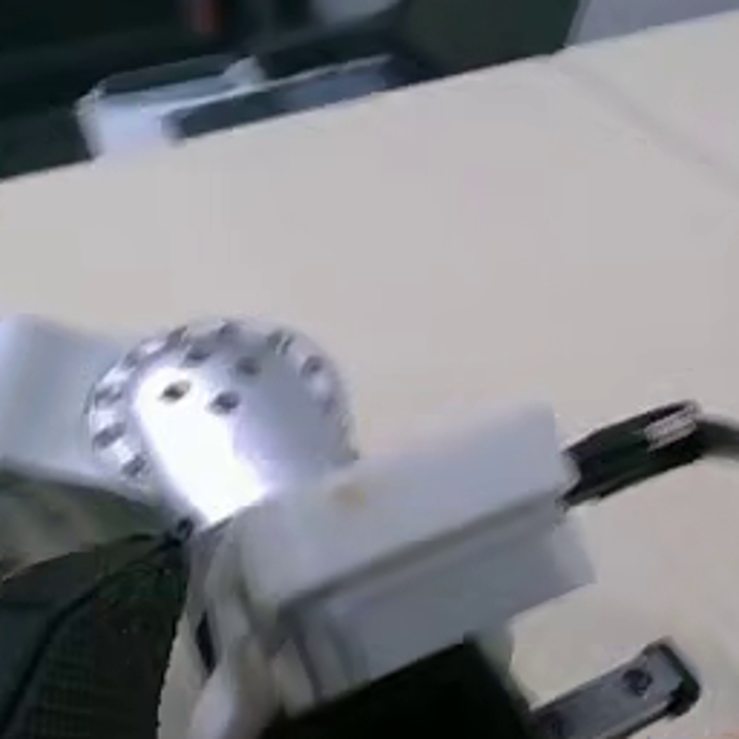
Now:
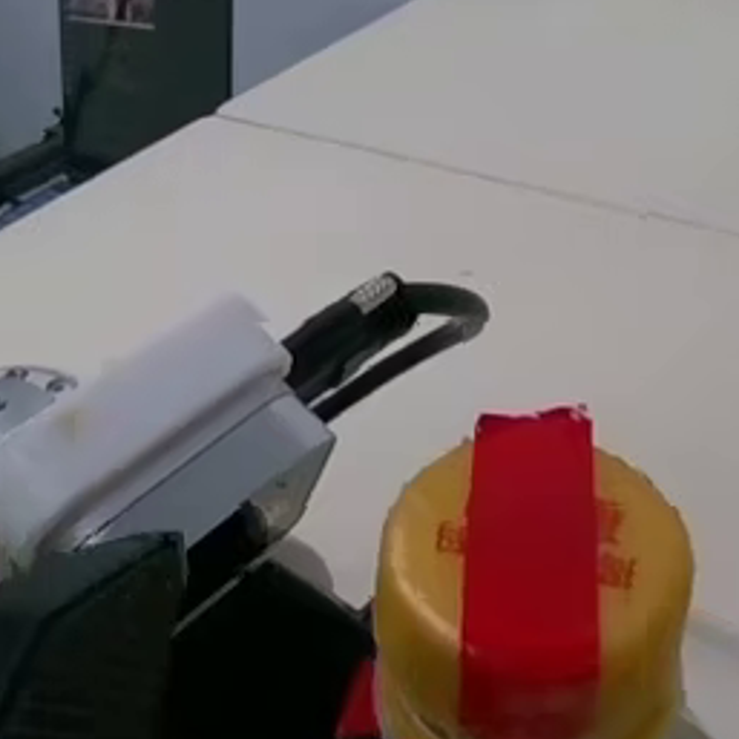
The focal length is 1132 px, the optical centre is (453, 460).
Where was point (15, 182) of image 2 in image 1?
[339, 47]
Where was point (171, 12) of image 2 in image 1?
out of view
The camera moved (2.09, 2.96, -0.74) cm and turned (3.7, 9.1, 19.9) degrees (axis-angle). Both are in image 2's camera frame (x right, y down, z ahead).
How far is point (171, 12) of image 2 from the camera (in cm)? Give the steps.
In image 1: out of view, so can't triangulate
Depth by eye ≈ 92.5 cm
